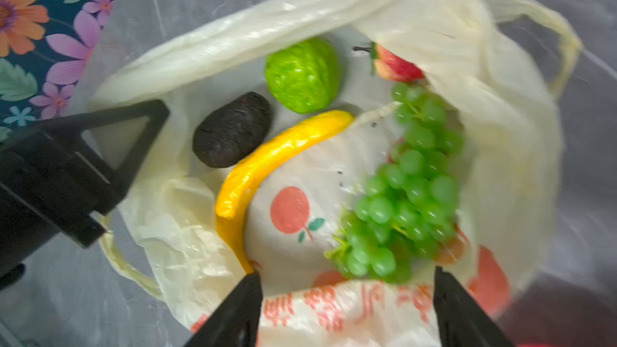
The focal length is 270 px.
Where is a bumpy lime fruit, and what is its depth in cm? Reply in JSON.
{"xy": [302, 71], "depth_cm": 24.7}
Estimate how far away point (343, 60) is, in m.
0.295
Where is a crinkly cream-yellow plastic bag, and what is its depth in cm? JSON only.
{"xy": [414, 6], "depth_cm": 16.1}
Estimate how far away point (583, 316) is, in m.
0.197
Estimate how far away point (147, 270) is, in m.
0.310
